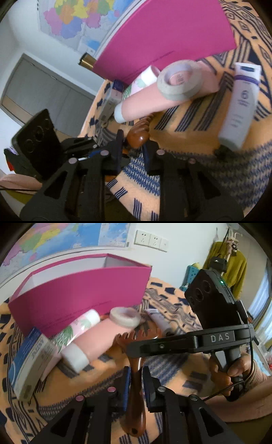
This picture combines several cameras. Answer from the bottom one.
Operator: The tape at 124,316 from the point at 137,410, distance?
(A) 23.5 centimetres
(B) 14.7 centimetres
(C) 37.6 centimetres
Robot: B
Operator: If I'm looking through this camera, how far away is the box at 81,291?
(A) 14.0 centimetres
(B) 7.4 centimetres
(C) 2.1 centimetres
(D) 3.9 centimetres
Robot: A
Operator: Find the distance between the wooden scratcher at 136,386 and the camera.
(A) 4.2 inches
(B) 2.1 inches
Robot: A
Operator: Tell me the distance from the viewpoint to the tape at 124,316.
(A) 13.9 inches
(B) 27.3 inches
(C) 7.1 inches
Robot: C
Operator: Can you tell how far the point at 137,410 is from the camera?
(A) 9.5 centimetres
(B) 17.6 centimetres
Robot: A
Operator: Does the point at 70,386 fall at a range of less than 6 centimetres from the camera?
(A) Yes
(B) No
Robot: B
